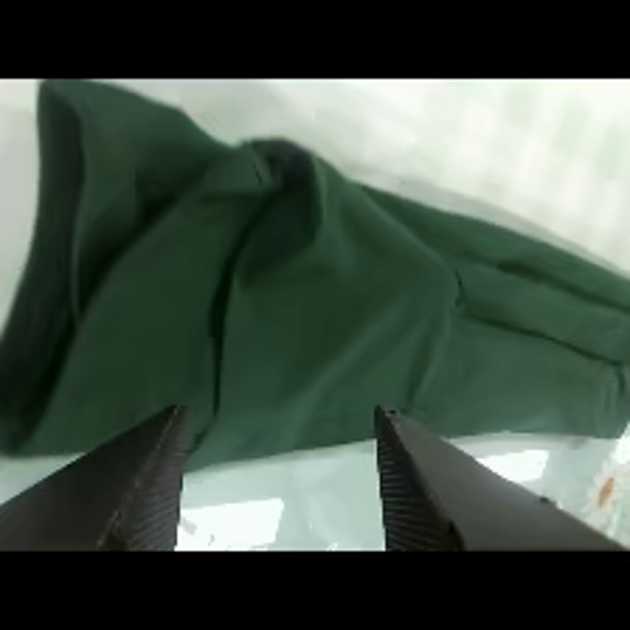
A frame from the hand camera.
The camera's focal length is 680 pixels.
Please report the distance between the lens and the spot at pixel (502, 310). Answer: The spot at pixel (502, 310) is at a depth of 18.8 inches.
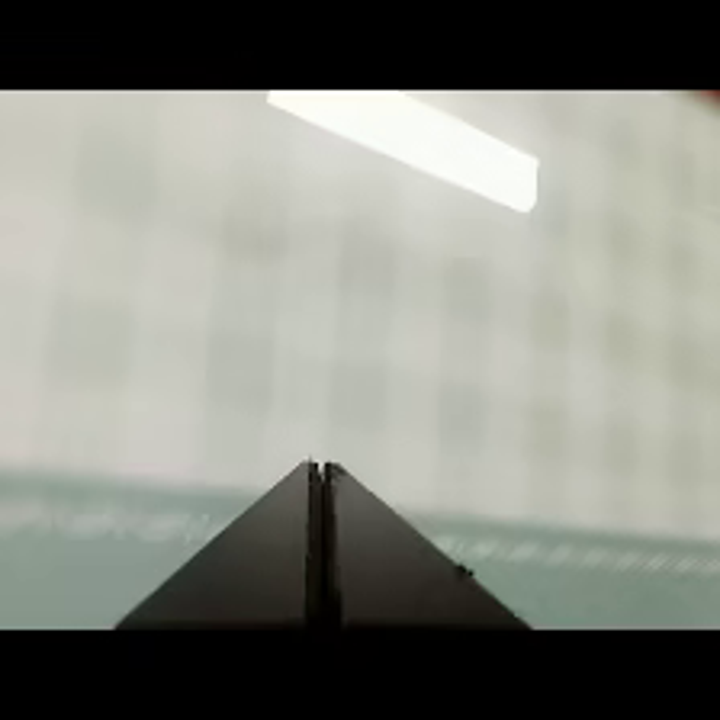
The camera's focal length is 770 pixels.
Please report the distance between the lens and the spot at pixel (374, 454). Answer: The spot at pixel (374, 454) is at a depth of 17.6 inches.
